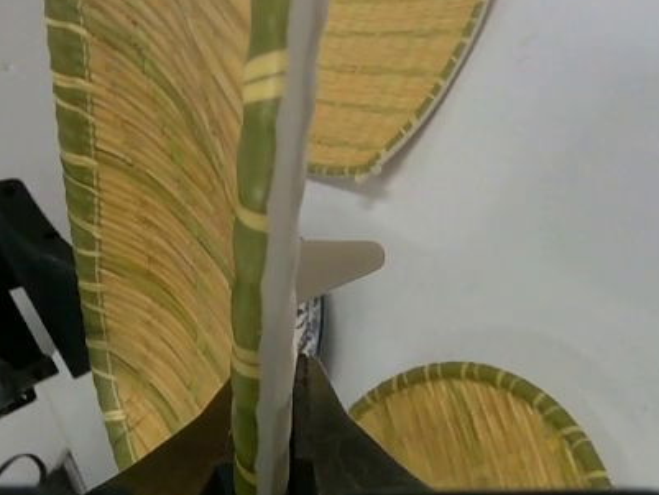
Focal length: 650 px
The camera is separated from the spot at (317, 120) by 55.2cm.
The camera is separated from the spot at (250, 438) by 8.6cm.
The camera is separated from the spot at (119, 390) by 24.4cm.
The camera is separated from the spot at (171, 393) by 22.3cm.
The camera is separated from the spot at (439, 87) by 46.7cm.
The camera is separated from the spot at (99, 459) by 55.5cm.
